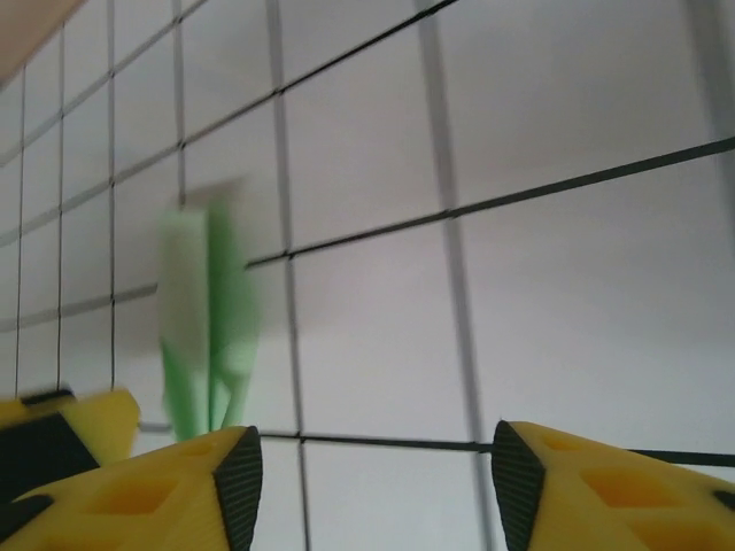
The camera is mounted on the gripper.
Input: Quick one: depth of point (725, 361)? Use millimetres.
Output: About 143 millimetres
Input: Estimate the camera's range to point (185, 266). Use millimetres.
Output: About 312 millimetres
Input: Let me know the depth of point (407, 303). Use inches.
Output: About 8.3 inches
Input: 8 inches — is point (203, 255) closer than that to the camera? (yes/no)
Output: No
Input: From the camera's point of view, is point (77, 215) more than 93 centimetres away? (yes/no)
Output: No
